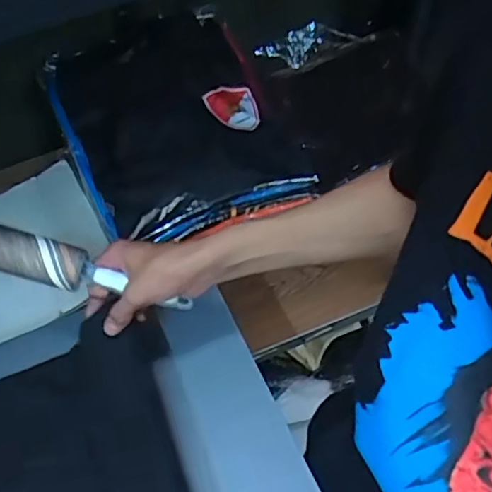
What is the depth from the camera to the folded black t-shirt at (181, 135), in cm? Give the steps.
Edge pixels: (136, 28), (218, 224)
True span across the line of sight ≈ 27.3 cm
Span in pixels = √((218 − 136)² + (224 − 28)²) = 212 px
Focal length ≈ 570 px
Depth = focal length × true span ÷ span in pixels = 570 × 27.3 ÷ 212 = 73.4 cm
